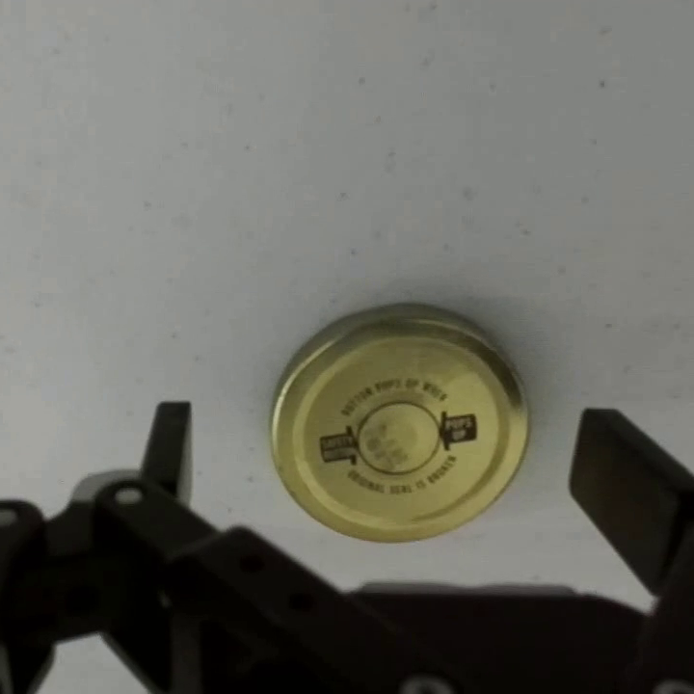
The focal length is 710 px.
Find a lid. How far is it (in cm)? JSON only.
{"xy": [400, 411], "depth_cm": 17.9}
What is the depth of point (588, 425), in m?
0.153
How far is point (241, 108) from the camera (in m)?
0.161
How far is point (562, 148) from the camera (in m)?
0.164
